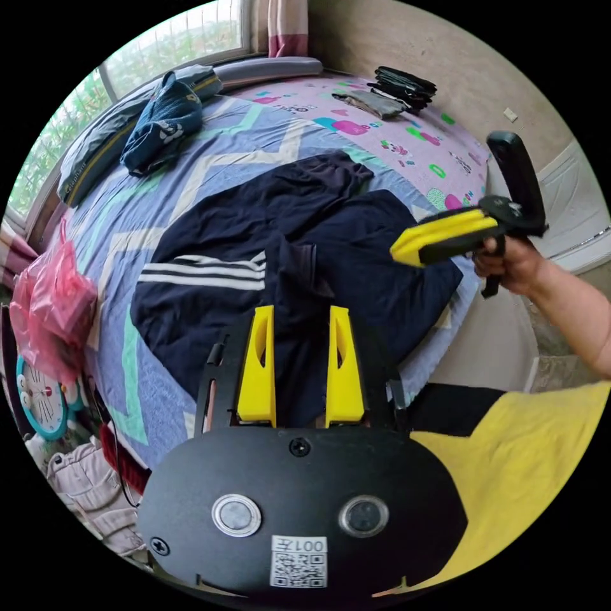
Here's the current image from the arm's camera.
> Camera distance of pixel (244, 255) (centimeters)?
26.2 cm
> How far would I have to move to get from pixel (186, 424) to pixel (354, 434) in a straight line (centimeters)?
32.7 cm
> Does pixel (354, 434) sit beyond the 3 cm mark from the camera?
yes
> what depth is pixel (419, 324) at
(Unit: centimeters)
25.6 cm
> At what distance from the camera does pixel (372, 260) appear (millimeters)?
266 mm
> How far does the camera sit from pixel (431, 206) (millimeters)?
344 mm
